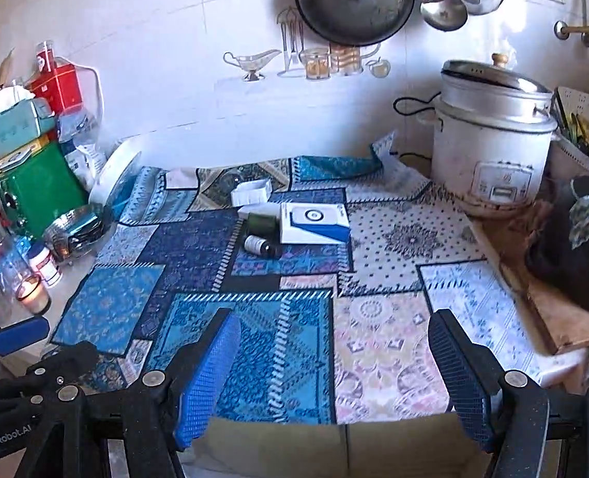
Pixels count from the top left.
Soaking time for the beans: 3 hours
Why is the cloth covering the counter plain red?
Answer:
The cloth is not plain red; it has a patchwork pattern, largely in shades of blue.
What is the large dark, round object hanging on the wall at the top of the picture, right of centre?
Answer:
It is a dark pan.
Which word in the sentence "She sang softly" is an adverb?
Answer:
The adverb in that sentence is "softly".
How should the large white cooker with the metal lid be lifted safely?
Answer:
Unplugged, cool and held level
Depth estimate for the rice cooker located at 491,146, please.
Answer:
43.1 cm
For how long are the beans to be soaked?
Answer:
3 hours
